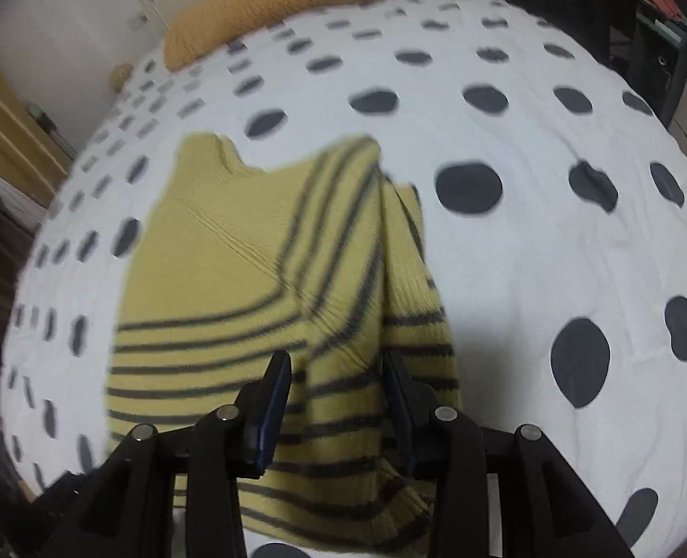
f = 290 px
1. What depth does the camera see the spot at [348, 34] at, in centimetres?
Roughly 46.4 centimetres
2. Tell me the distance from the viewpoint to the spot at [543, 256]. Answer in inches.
Roughly 7.4 inches
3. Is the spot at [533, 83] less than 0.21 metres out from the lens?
No
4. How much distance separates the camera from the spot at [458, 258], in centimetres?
Roughly 20.6 centimetres
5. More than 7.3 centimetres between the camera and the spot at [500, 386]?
Yes
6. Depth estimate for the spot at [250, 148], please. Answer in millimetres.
Roughly 343 millimetres
